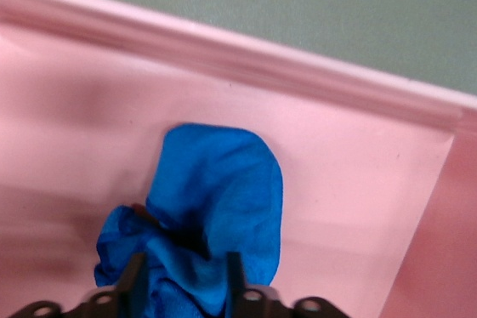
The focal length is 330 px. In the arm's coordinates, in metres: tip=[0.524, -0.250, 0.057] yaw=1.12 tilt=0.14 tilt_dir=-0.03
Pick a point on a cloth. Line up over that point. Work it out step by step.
Cloth: at (214, 201)
Going straight down, the gripper lands at: (185, 234)
Error right in the image ≈ 0.019 m
Error up in the image ≈ 0.018 m
Image right, in the arm's axes = (cos(yaw), sin(yaw)) = (cos(1.12), sin(1.12)) = (0.436, 0.900)
Image up, in the arm's axes = (-sin(yaw), cos(yaw)) = (-0.900, 0.436)
Move = error right · image right + error up · image up = 0.019 · (0.436, 0.900) + 0.018 · (-0.900, 0.436) = (-0.008, 0.025) m
Goal = tip + move = (0.524, -0.250) + (-0.008, 0.025) = (0.516, -0.225) m
Distance to move = √((-0.008)² + 0.025²) = 0.026 m
Lined up already (within 0.02 m)? 0.026 ≥ 0.02, so no
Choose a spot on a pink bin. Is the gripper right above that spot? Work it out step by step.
Pink bin: at (63, 85)
Going straight down, the gripper lands at: (185, 234)
Error right in the image ≈ -0.070 m
Error up in the image ≈ 0.089 m
Image right, in the arm's axes = (cos(yaw), sin(yaw)) = (cos(1.12), sin(1.12)) = (0.436, 0.900)
Image up, in the arm's axes = (-sin(yaw), cos(yaw)) = (-0.900, 0.436)
Move = error right · image right + error up · image up = -0.070 · (0.436, 0.900) + 0.089 · (-0.900, 0.436) = (-0.111, -0.024) m
Goal = tip + move = (0.524, -0.250) + (-0.111, -0.024) = (0.413, -0.274) m
Distance to move = √((-0.111)² + (-0.024)²) = 0.114 m
Lined up (within 0.02 m)? 0.114 ≥ 0.02, so no
